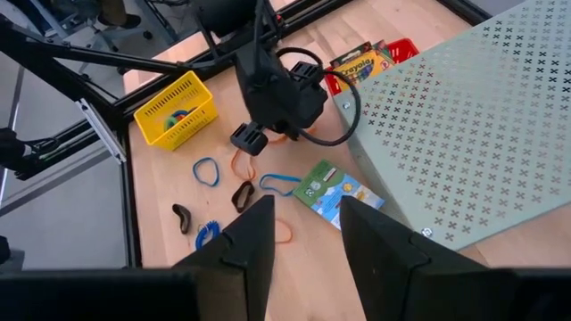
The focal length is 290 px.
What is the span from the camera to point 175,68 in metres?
0.62

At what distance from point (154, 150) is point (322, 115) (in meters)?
0.36

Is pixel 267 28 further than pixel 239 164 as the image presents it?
No

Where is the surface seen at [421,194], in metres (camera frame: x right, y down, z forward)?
(0.133, 0.035, 0.281)

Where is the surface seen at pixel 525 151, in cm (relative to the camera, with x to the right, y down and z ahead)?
(22.7, -0.7, 27.0)

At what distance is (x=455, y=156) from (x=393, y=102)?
3.64 inches

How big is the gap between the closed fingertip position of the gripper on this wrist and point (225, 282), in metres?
0.07

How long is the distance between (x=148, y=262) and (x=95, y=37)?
2.40m

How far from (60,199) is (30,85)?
1493mm

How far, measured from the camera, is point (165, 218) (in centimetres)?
52.4

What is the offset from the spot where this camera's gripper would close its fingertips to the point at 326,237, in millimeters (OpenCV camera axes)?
(51, 97, 315)

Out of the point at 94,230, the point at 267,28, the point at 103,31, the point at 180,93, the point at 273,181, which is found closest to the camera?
the point at 267,28

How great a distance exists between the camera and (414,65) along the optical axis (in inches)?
13.91

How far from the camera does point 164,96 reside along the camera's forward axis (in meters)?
0.61

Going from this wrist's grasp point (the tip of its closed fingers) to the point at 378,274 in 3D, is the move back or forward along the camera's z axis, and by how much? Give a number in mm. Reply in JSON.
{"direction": "back", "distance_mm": 34}

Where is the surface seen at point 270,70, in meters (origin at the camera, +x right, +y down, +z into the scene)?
(-0.015, -0.097, 0.320)

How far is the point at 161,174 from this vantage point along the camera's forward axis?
22.64 inches

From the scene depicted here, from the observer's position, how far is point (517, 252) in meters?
0.35

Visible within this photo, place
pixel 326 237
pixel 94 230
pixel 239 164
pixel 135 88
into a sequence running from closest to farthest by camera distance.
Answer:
pixel 326 237
pixel 239 164
pixel 135 88
pixel 94 230

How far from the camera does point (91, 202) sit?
1.73 meters

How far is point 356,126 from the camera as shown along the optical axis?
337 millimetres

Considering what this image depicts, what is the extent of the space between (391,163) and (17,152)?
31.27 inches

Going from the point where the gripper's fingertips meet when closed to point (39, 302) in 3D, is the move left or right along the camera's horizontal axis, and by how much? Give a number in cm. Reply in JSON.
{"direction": "left", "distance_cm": 3.9}

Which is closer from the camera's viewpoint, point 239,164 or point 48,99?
point 239,164

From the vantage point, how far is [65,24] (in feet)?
6.54

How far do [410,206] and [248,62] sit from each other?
0.748ft

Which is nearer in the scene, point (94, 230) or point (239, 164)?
point (239, 164)
